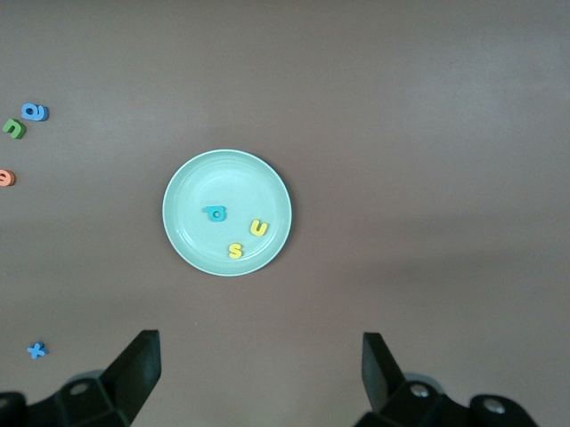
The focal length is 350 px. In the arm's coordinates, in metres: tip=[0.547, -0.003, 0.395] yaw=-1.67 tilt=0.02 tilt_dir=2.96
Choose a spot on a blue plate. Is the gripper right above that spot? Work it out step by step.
Blue plate: at (224, 189)
Where the gripper would land: (278, 218)
Gap right in the image: about -0.084 m
Gap up in the image: about 0.048 m
Image right, in the arm's axes = (cos(yaw), sin(yaw)) = (cos(-1.67), sin(-1.67)) = (-0.099, -0.995)
Image up, in the arm's axes = (-sin(yaw), cos(yaw)) = (0.995, -0.099)
Move = gap right * image right + gap up * image up = -0.084 * (-0.099, -0.995) + 0.048 * (0.995, -0.099) = (0.056, 0.079) m
Target = tip + move = (0.547, -0.003) + (0.056, 0.079) = (0.603, 0.076) m
Length of the move = sqrt(0.056^2 + 0.079^2) = 0.097 m
Lined up (within 0.02 m)? 0.097 >= 0.02, so no
